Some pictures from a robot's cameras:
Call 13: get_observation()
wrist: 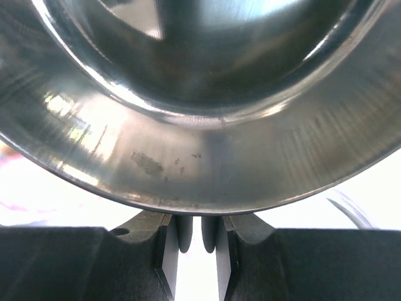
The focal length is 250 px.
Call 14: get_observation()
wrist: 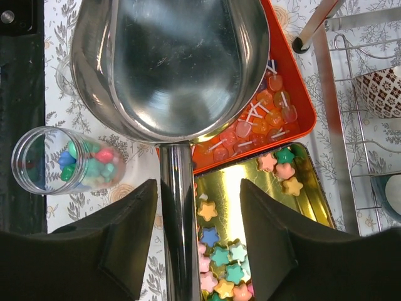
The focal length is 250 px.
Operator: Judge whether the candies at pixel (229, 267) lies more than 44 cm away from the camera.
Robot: No
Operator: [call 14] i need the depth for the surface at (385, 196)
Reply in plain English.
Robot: The range from the camera to the surface at (385, 196) is 23.8 cm.
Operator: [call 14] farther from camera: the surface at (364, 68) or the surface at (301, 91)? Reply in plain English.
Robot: Comparing how far the surface at (364, 68) and the surface at (301, 91) are from the camera, the farther is the surface at (364, 68).
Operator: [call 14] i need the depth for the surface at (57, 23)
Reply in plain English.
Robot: Along the camera's viewing axis, the surface at (57, 23) is 35.8 cm out.
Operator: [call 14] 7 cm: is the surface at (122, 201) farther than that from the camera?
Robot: Yes
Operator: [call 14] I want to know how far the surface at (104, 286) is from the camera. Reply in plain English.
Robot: Relative to the camera, the surface at (104, 286) sits at a depth of 7.1 cm.
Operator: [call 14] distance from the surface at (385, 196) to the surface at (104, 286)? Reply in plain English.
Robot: Measured point to point, the surface at (385, 196) and the surface at (104, 286) are 26.7 cm apart.
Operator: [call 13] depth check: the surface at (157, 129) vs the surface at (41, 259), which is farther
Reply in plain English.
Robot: Between the surface at (157, 129) and the surface at (41, 259), the one lying at greater depth is the surface at (157, 129).
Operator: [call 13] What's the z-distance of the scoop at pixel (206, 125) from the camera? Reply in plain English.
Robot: The estimated depth of the scoop at pixel (206, 125) from the camera is 8.2 cm.
